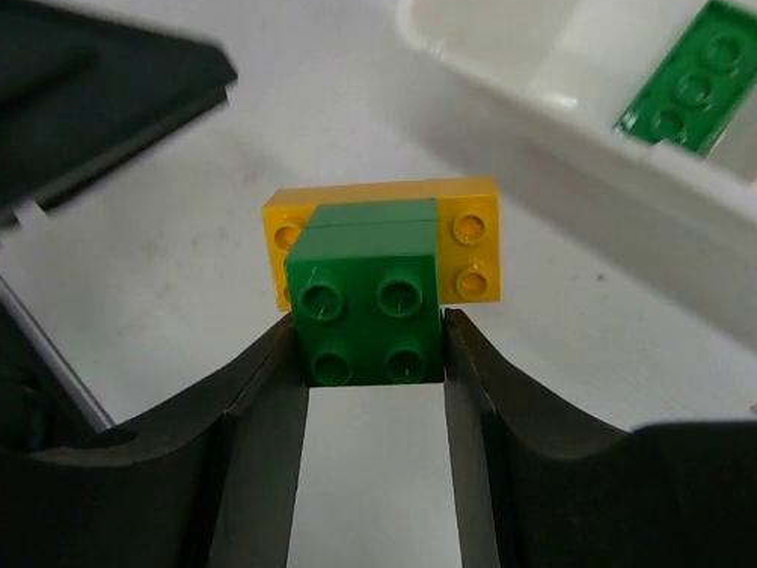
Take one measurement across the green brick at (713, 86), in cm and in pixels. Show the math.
True span ≈ 3.1 cm
Edge pixels: (670, 53), (738, 105)
Span in the image = √((738 − 670)² + (105 − 53)²) = 86 px
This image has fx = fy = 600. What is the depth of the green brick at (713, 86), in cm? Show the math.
Depth = focal length × true span ÷ span in the image = 600 × 3.1 ÷ 86 = 21.6 cm
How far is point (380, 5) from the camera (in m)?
0.297
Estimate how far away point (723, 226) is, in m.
0.216
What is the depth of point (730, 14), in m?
0.215
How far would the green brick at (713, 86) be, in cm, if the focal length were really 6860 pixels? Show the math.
Depth = focal length × true span ÷ span in the image = 6860 × 3.1 ÷ 86 = 247.3 cm
